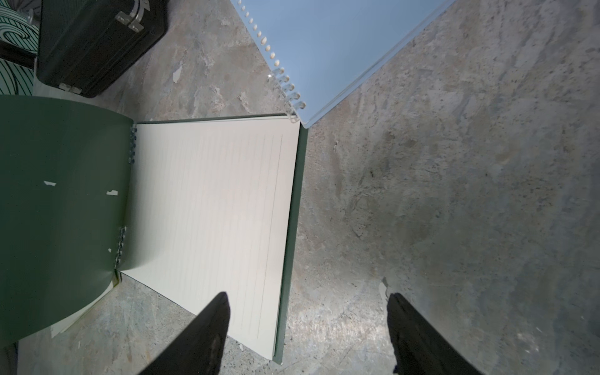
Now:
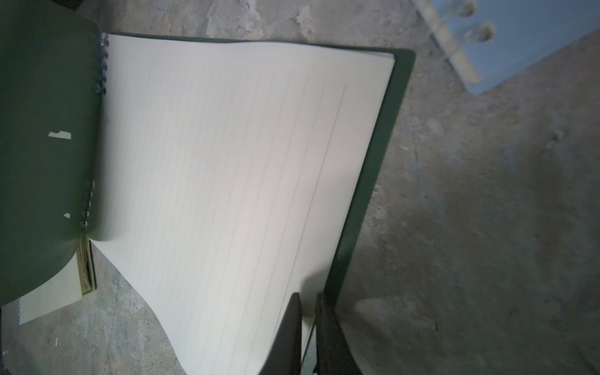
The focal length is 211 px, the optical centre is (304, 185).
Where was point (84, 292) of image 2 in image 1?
[106, 293]
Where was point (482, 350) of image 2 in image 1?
[324, 241]
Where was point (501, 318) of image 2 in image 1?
[329, 224]
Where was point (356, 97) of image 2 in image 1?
[267, 134]
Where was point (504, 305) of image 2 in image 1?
[329, 217]
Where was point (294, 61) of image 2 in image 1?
[239, 119]
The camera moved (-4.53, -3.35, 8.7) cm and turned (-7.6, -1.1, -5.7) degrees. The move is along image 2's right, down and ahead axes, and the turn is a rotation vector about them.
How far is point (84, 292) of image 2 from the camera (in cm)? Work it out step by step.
Same point in image 1: (106, 293)
Lens distortion: small, but non-square pixels can throw off triangulation
Depth by eye ≈ 21.5 cm
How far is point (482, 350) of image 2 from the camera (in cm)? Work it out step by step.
Same point in image 1: (324, 241)
Lens distortion: small, but non-square pixels can throw off triangulation
Depth by eye ≈ 7.1 cm
